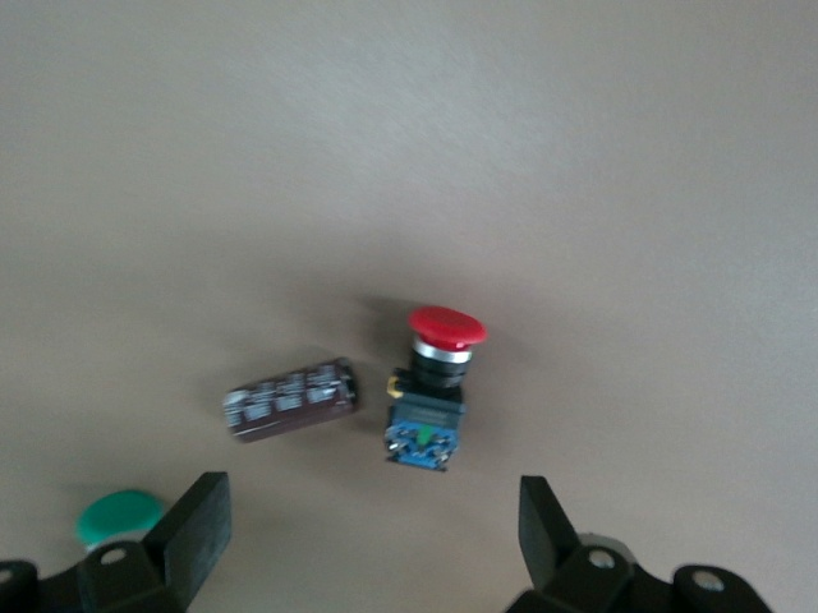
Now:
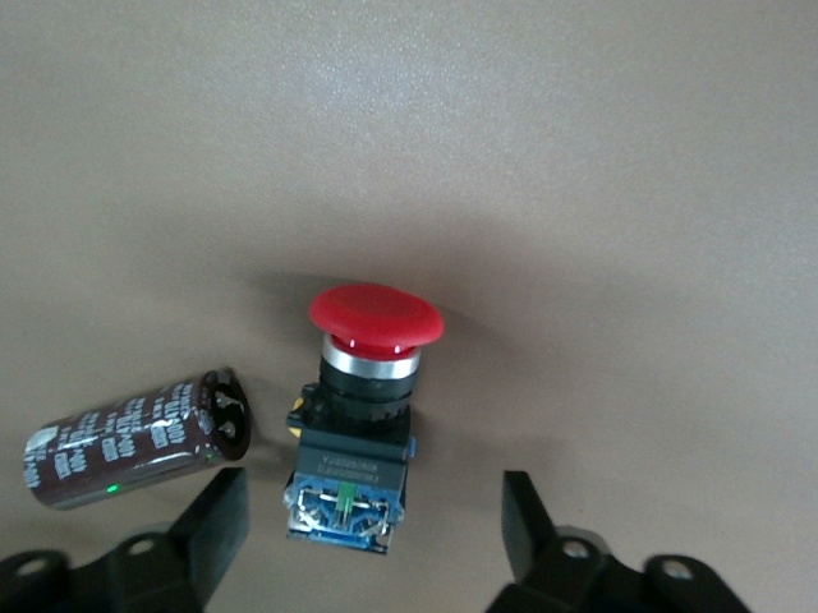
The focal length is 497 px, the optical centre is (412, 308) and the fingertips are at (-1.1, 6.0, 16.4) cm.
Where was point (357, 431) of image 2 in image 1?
[433, 393]
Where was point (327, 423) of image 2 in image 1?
[415, 388]
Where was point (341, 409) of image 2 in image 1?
[424, 379]
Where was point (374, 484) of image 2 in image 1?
[442, 426]
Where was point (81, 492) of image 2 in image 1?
[260, 430]
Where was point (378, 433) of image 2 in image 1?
[446, 395]
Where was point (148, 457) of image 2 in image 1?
[306, 409]
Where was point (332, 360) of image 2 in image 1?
[419, 350]
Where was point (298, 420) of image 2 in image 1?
[399, 387]
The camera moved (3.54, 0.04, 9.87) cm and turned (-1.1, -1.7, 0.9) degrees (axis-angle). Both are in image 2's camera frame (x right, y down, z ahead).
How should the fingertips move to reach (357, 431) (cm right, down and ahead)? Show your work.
In image 1: (433, 393)
Lens distortion: small
With the camera's turn undone = (433, 393) rotated by (1.1, 1.7, -0.9) degrees = (449, 383)
Shift in x = 449 - 357 = 92 px
Pixels from centre = 449 - 412 = 37 px
Depth = (focal length · move right - pixels from centre · move ahead) / shift = (497 · 3.54 - 37 · 9.87) / 92 = (1759.38 - 365.19) / 92 = 1394.19 / 92 = 15.2 cm
Right of the camera = (x - centre x) · depth / focal length = (357 - 412) · 15.2 / 497 = -1.7 cm
Down from the camera = (y - centre y) · depth / focal length = (431 - 308) · 15.2 / 497 = 3.8 cm
From the fingertips = (right, down, depth) - fingertips = (-1.7, 3.8, 15.2) - (-1.1, 6.0, 16.4) = (-0.6, -2.2, -1.2) cm
Would the fingertips close on that exact spot? no
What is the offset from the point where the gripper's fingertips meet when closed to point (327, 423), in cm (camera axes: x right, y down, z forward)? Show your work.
In image 1: (415, 388)
Lens distortion: small
With the camera's turn undone = (415, 388) rotated by (1.1, 1.7, -0.9) degrees = (431, 378)
Shift in x = 431 - 327 = 104 px
Pixels from centre = 431 - 412 = 19 px
Depth = (focal length · move right - pixels from centre · move ahead) / shift = (497 · 3.54 - 19 · 9.87) / 104 = (1759.38 - 187.53) / 104 = 1571.85 / 104 = 15.1 cm
Right of the camera = (x - centre x) · depth / focal length = (327 - 412) · 15.1 / 497 = -2.6 cm
Down from the camera = (y - centre y) · depth / focal length = (423 - 308) · 15.1 / 497 = 3.5 cm
From the fingertips = (right, down, depth) - fingertips = (-2.6, 3.5, 15.1) - (-1.1, 6.0, 16.4) = (-1.5, -2.5, -1.3) cm
Would the fingertips close on that exact spot? no
